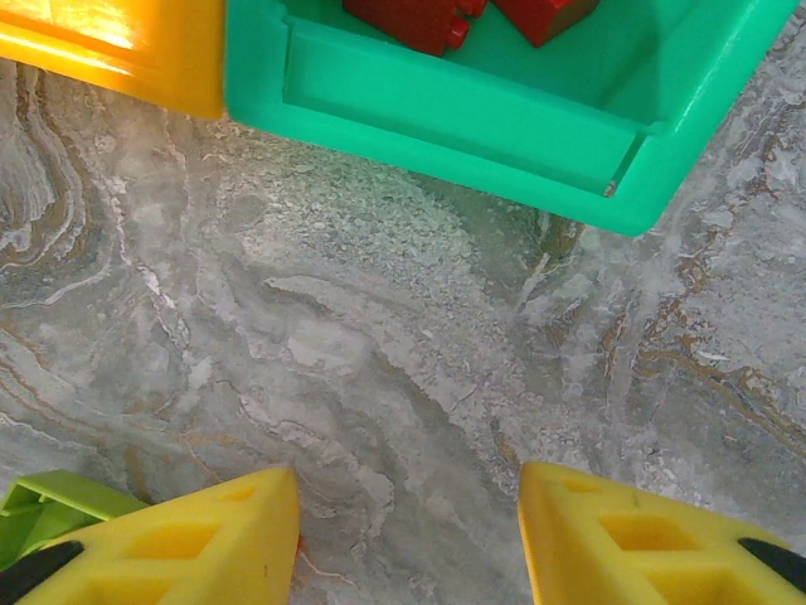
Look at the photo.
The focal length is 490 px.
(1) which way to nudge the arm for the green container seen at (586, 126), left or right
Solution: Right, as far as I can tell.
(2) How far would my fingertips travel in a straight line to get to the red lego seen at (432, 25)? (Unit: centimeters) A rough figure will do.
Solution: About 14 cm from the red lego seen at (432, 25).
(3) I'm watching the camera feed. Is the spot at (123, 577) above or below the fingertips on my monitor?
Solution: The spot at (123, 577) appears below the fingertips in the image.
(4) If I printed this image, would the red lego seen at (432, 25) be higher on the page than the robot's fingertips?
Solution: Yes.
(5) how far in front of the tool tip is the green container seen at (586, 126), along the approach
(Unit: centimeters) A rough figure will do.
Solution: 6 cm ahead.
